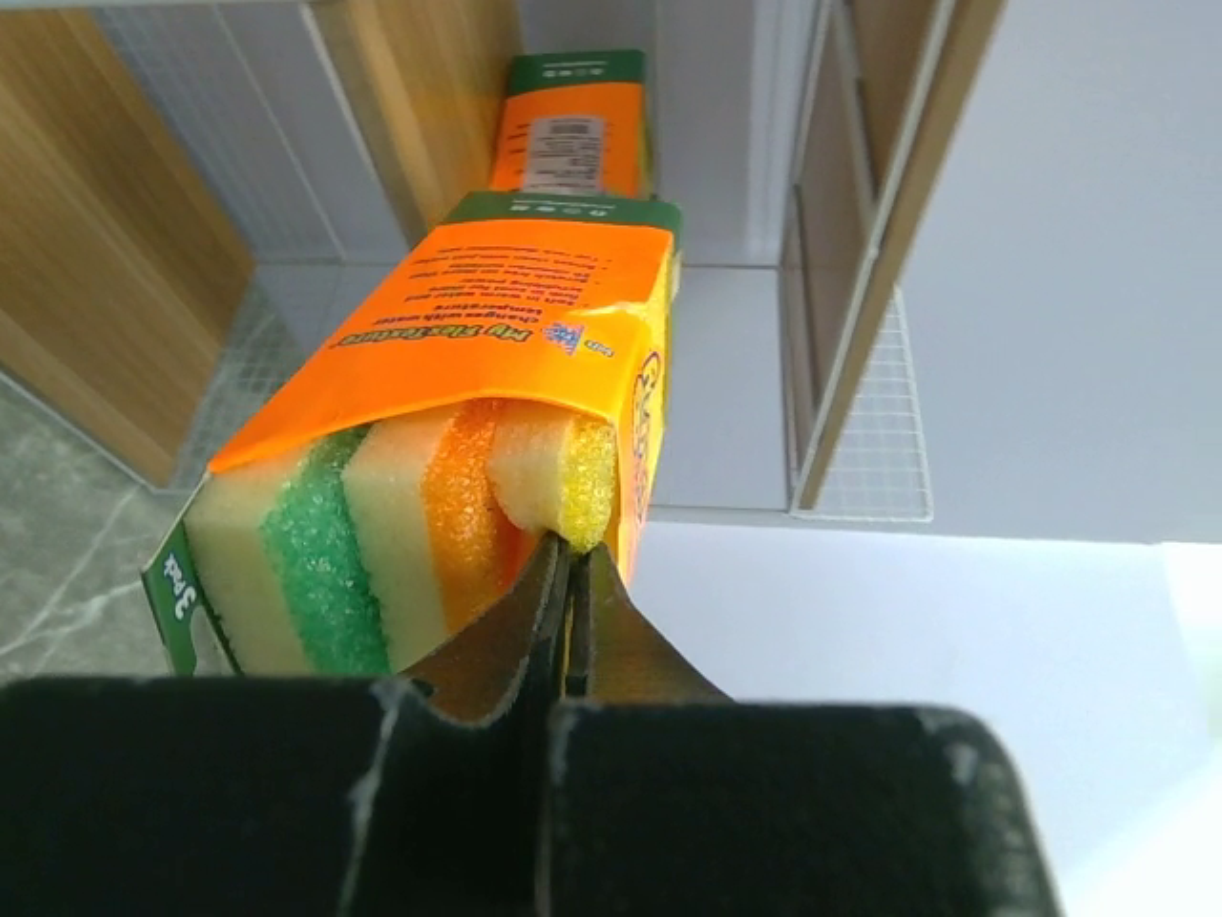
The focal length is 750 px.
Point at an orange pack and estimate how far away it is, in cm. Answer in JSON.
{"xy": [569, 138], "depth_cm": 33.8}
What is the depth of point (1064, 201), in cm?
45.6
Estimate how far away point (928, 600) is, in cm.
81.5
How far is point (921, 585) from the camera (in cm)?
82.4
